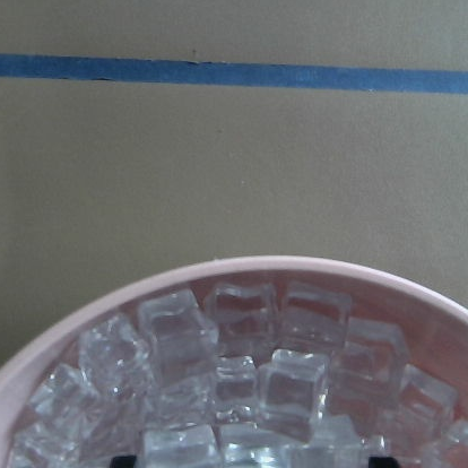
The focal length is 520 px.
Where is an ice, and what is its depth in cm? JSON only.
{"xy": [242, 312], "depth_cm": 18.7}
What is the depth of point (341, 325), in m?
0.186
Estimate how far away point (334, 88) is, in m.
0.238
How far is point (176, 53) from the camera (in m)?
0.234
